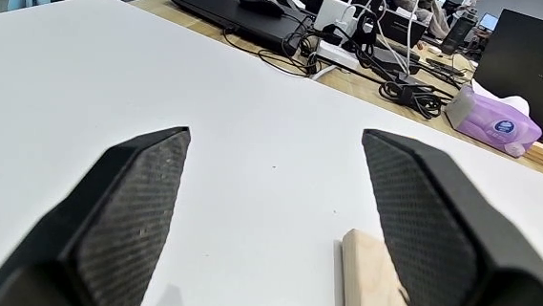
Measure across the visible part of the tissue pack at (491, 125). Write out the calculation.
Real span ≈ 8.2 cm
Opposite edges: (483, 141), (503, 103)
Span in the image = √((503 − 483)² + (141 − 103)²) = 43 px
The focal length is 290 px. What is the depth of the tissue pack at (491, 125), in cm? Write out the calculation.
Depth = focal length × real span ÷ span in the image = 290 × 8.2 ÷ 43 = 55.3 cm
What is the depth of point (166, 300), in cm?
14.5
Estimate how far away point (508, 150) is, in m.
0.51
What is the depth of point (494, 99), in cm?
55.5
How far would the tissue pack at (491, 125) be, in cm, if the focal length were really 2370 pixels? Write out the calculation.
Depth = focal length × real span ÷ span in the image = 2370 × 8.2 ÷ 43 = 452.0 cm
